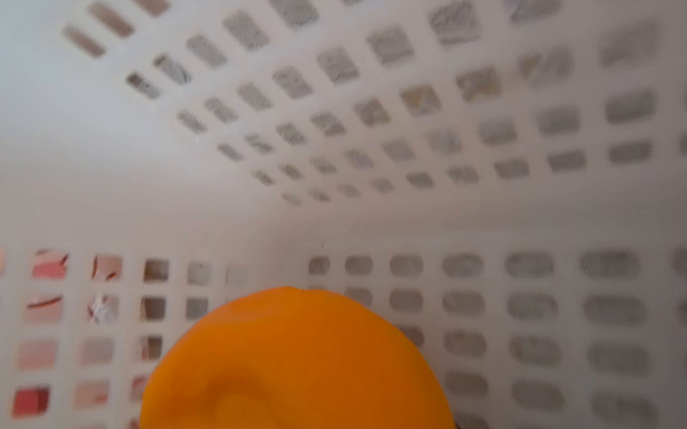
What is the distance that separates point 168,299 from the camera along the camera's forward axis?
0.115 meters

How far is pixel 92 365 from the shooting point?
9.9 centimetres

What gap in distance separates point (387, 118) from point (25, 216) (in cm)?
8.7

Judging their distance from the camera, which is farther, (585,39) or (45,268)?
(45,268)

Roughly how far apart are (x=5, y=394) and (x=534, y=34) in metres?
0.128

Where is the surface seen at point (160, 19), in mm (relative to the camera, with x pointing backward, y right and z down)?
(-73, -35, -34)

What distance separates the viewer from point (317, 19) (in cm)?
7.1

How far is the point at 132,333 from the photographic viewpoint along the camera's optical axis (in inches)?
4.22

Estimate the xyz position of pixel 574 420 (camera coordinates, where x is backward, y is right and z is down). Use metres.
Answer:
(-0.096, 0.050, 0.043)

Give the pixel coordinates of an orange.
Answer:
(296,385)

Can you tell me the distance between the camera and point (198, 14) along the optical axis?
0.071 m

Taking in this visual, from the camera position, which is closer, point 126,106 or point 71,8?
point 71,8

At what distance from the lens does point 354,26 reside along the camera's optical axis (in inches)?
2.80

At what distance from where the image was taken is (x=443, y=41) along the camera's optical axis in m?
0.072

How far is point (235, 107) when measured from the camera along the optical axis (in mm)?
92

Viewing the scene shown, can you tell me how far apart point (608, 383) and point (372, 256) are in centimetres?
6.2

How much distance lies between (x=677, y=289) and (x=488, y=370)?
0.042 meters
